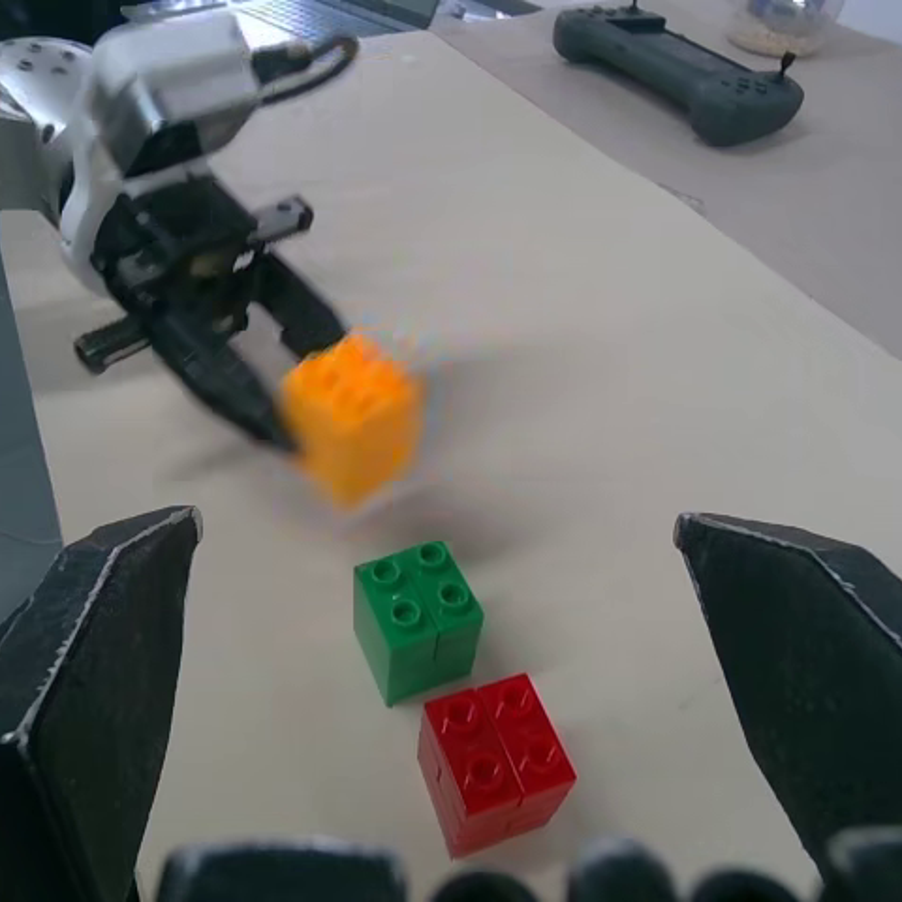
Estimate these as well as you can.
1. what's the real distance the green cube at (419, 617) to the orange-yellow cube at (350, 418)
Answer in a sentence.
The straight-line distance between the green cube at (419, 617) and the orange-yellow cube at (350, 418) is 6.2 cm.
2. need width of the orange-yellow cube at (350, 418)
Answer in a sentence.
To grasp the orange-yellow cube at (350, 418), the gripper must open about 4.8 cm.
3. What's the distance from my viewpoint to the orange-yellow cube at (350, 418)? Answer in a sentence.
The orange-yellow cube at (350, 418) appears at a camera distance of 22.3 cm.
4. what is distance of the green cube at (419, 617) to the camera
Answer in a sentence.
The green cube at (419, 617) sits 21.5 cm from the camera.
